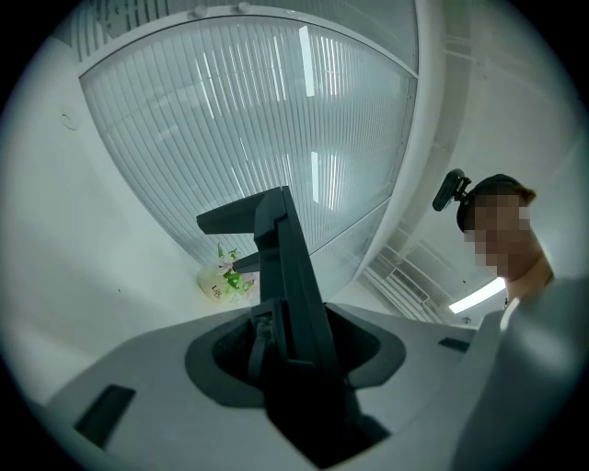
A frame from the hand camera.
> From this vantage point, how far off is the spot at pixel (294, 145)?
43.0cm
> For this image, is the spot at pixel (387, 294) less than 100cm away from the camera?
nope
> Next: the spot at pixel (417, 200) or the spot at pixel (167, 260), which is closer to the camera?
the spot at pixel (167, 260)
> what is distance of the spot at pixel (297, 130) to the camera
39.7cm
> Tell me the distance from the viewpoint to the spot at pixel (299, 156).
47.0cm
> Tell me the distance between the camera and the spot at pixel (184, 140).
24.6cm
